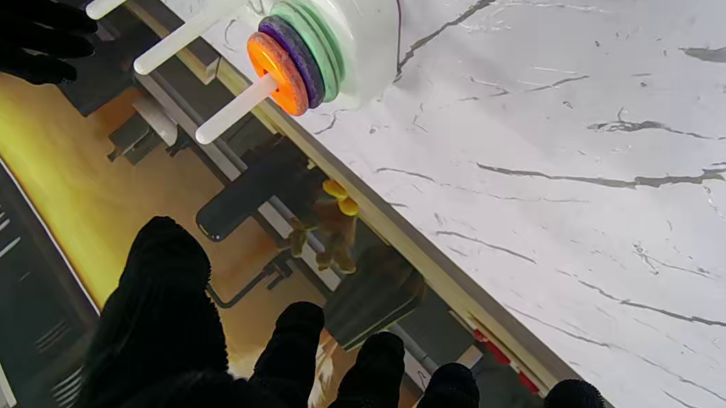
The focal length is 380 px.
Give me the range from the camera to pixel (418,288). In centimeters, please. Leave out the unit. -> 66.1
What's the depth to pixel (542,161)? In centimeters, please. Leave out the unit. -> 19.6
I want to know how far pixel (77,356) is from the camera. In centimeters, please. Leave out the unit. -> 67.2
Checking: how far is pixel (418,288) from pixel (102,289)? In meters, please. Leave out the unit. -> 0.621
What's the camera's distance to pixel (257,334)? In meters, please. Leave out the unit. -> 0.659
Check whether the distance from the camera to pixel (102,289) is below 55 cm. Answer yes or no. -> No.
